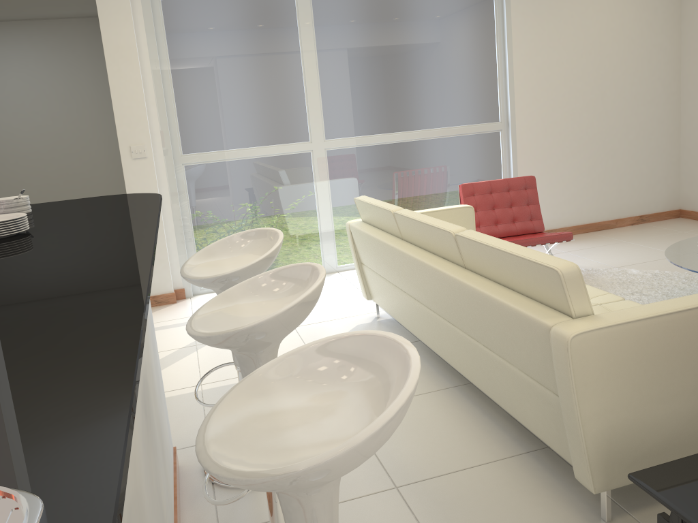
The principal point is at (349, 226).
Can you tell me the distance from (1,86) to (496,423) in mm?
8331

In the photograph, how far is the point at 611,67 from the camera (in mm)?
6314

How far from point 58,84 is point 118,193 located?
1730mm

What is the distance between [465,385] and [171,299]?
9.85 ft

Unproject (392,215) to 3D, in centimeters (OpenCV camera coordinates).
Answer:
(25, -6, 349)

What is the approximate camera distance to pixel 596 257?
18.1 feet

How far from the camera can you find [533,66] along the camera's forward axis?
19.9 ft

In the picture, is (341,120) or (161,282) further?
(341,120)

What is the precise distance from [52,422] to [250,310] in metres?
1.37

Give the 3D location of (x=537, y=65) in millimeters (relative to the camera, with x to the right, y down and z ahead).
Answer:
(1896, -1613, 6071)

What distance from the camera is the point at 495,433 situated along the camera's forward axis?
2735 mm

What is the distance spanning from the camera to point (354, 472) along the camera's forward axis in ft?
8.33

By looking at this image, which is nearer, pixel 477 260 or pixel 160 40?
pixel 477 260

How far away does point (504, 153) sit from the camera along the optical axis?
617cm

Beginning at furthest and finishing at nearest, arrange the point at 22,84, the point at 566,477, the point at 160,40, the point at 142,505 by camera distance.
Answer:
the point at 22,84, the point at 160,40, the point at 566,477, the point at 142,505

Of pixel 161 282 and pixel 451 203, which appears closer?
pixel 161 282

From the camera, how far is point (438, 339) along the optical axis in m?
3.17

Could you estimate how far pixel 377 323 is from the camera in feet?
14.1

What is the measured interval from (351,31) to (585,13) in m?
2.48

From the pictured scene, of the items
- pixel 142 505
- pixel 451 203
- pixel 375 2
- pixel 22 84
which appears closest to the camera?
pixel 142 505

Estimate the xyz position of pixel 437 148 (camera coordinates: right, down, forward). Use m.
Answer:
(0.87, -0.76, 5.97)

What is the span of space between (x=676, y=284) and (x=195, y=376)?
3.52 meters

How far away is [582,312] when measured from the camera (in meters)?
2.02
